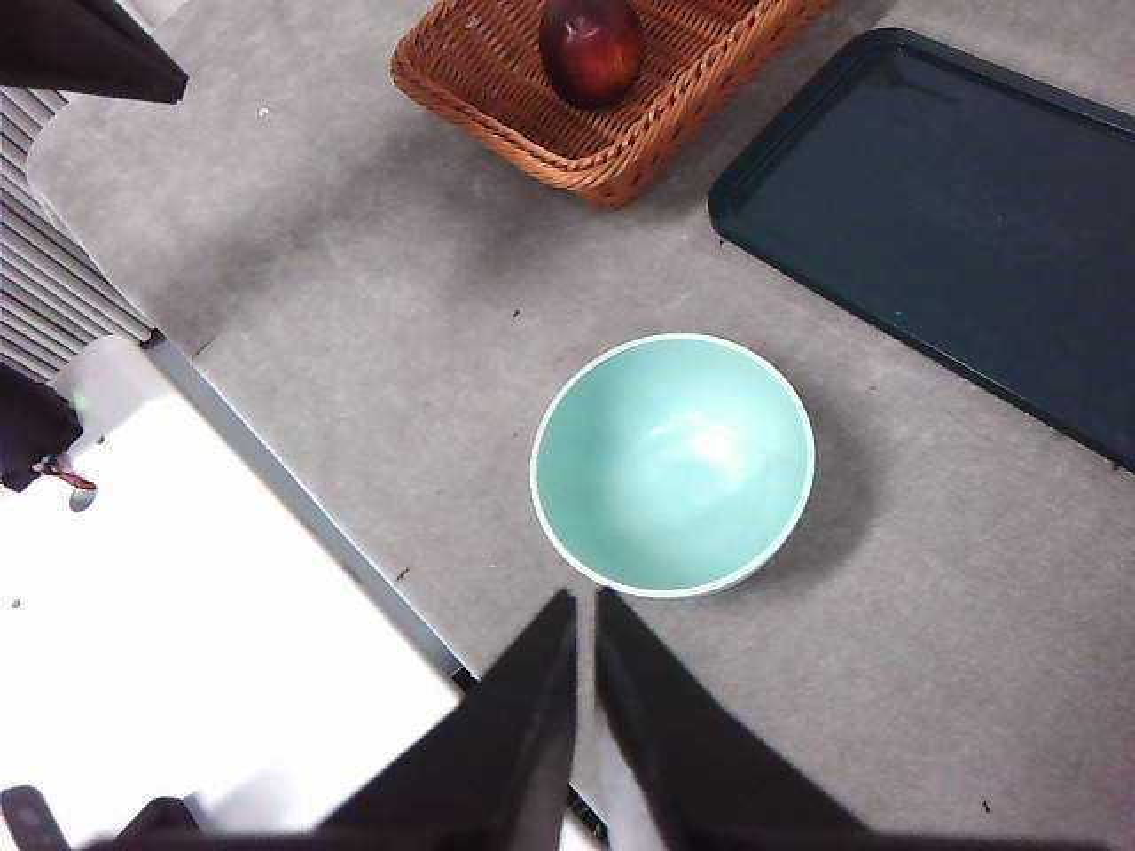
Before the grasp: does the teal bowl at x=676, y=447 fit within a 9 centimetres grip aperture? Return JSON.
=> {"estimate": false}
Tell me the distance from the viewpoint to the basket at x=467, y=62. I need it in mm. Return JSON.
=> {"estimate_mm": 516}
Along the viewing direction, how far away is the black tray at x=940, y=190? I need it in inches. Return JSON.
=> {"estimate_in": 16.3}
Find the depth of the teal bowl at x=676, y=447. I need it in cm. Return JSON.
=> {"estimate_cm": 39.0}
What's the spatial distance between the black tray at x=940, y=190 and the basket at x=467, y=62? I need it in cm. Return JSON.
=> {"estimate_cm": 29.9}
